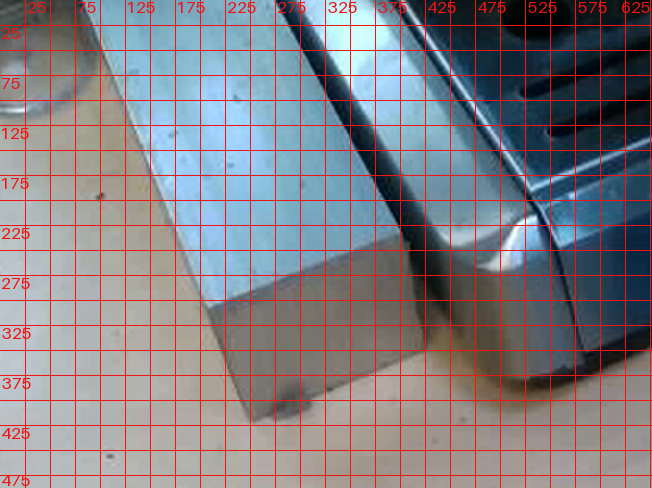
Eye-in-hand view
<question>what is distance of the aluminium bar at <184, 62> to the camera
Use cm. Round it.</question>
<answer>around 40 centimeters</answer>
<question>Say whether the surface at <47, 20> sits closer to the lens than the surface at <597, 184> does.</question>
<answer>no</answer>
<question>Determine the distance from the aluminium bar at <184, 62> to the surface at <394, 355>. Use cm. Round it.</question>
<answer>around 10 centimeters</answer>
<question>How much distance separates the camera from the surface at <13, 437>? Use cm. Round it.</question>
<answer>around 40 centimeters</answer>
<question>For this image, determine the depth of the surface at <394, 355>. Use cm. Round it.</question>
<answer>around 39 centimeters</answer>
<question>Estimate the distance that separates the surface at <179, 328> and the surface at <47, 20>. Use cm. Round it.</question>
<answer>around 11 centimeters</answer>
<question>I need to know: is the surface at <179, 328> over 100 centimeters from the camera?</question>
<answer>no</answer>
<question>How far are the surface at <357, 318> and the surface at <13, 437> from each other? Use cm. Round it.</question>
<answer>around 10 centimeters</answer>
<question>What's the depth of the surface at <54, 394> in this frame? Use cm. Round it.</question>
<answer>around 41 centimeters</answer>
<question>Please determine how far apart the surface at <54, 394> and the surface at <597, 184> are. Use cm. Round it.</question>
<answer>around 16 centimeters</answer>
